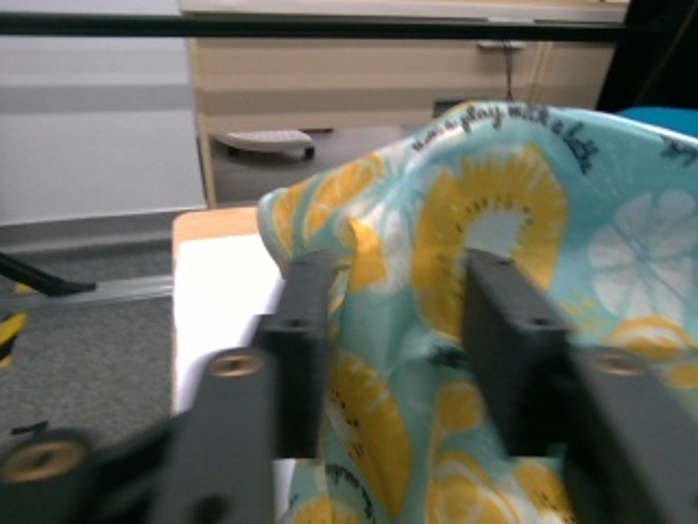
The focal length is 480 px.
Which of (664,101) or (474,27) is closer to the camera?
(474,27)

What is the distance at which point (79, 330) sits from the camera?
1214mm

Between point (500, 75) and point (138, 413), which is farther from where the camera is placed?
point (500, 75)

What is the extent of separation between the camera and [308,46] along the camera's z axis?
1.425m

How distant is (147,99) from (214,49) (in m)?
0.241

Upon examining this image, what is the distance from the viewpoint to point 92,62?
1250 mm

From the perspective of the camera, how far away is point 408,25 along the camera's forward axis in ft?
3.756

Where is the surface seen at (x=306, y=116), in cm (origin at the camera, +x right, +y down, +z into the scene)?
(-14.0, -47.6, 155.2)

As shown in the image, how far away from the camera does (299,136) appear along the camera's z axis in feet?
6.831

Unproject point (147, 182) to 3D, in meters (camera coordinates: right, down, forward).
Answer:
(-0.634, -0.250, 1.484)

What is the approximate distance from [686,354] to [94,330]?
4.319ft

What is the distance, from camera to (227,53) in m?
1.372

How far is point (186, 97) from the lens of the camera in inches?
54.22

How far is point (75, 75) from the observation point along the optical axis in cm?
125.6

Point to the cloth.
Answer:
[594, 219]

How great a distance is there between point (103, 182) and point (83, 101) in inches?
9.68

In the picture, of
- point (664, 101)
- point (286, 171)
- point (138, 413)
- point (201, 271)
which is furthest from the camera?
point (286, 171)

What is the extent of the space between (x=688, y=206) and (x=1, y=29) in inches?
46.52
